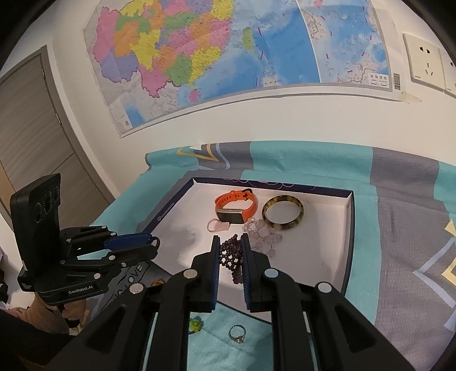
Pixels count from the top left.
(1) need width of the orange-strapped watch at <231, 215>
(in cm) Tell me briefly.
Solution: Width-wise, the orange-strapped watch at <231, 215> comes in at 6.3 centimetres.
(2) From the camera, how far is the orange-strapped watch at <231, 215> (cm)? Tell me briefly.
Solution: The orange-strapped watch at <231, 215> sits 25.3 centimetres from the camera.
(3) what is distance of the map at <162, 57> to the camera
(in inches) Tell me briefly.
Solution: From the viewpoint of this photo, the map at <162, 57> is 11.9 inches away.
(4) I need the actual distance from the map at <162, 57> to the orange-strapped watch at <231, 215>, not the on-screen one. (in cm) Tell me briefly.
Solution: The map at <162, 57> and the orange-strapped watch at <231, 215> sit about 41.1 centimetres from each other.
